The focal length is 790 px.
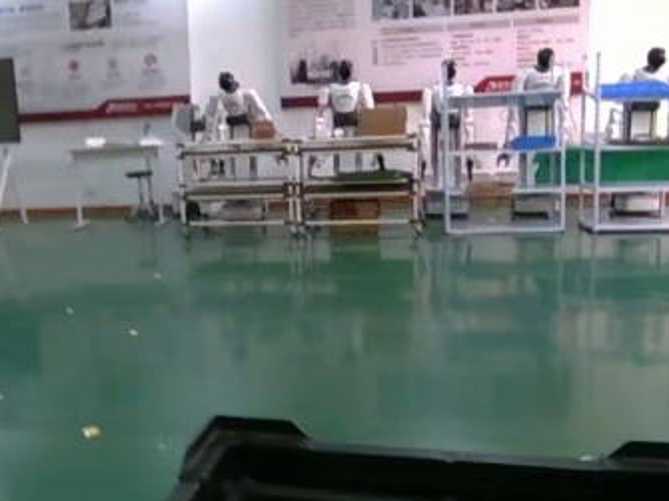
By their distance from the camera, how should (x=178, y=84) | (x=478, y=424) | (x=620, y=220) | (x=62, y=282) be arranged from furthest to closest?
(x=178, y=84), (x=620, y=220), (x=62, y=282), (x=478, y=424)

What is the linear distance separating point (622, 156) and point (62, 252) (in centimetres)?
447.2

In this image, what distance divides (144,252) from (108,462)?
3.778 metres

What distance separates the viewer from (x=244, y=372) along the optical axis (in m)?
3.351

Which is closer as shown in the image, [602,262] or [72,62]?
[602,262]

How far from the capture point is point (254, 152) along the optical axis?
6.891 metres

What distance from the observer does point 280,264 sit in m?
5.593

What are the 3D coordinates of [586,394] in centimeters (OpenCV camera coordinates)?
(95.9, 55.8, 316.3)

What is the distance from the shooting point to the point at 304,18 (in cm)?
736.0

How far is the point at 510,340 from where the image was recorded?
381.4 centimetres

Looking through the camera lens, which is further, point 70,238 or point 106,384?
point 70,238

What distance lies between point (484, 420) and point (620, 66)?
5.093 meters

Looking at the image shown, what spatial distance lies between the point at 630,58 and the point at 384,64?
2.054 metres

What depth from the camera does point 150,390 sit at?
3148mm

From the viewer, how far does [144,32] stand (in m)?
7.504

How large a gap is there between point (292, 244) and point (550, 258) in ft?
6.370

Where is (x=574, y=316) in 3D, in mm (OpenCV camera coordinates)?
(1208, 340, 4196)

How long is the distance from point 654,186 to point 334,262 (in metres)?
2.592

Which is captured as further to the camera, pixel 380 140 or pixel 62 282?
pixel 380 140

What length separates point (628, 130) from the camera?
6646 millimetres

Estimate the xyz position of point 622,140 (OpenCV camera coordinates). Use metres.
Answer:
(2.210, -0.850, 6.480)

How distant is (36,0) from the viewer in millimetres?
7571

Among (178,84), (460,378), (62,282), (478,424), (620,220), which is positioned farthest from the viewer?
(178,84)
